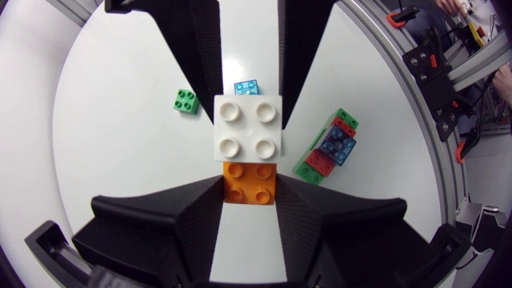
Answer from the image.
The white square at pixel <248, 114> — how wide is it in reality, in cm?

3.1cm

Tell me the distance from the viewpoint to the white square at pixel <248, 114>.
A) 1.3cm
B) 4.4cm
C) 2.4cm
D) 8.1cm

D)

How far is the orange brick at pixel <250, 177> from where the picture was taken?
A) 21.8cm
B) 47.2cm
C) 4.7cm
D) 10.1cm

D)

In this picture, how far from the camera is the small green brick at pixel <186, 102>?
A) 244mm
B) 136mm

A)

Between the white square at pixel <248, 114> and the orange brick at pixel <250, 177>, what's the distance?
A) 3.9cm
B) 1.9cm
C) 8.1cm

A)

